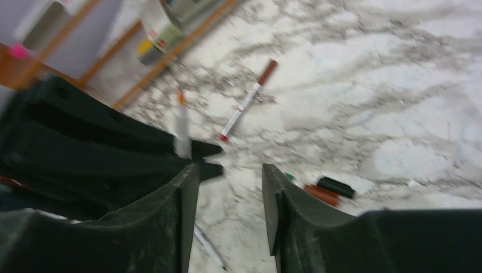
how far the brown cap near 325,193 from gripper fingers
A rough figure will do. 0.17 metres.
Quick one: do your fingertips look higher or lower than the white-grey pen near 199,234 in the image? Higher.
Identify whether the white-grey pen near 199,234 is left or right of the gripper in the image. Left.
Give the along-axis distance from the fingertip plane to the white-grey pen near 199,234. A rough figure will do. 0.03 metres.
